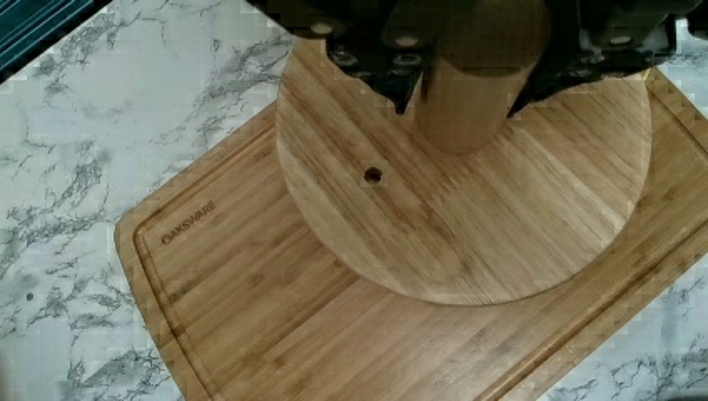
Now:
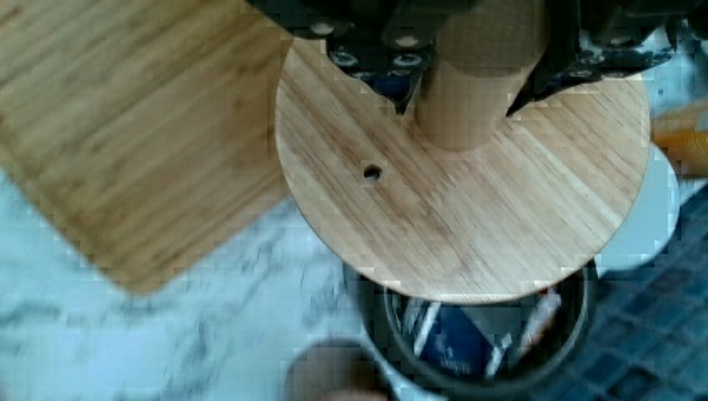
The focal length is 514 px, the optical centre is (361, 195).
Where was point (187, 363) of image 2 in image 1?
out of view
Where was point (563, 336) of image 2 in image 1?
out of view
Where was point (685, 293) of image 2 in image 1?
out of view
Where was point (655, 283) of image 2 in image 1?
out of view
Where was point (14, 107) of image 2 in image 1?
[196, 316]
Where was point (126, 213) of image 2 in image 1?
out of view
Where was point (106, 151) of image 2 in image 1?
[288, 366]
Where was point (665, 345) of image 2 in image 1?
out of view
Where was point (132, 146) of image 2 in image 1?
[317, 359]
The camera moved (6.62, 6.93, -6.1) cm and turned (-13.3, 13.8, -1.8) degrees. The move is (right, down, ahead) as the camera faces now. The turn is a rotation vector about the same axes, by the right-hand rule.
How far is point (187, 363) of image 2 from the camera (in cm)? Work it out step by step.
In image 1: out of view, so can't triangulate
Estimated depth ~ 44.5 cm
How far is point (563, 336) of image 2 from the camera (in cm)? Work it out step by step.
In image 1: out of view, so can't triangulate
Estimated depth ~ 34.3 cm
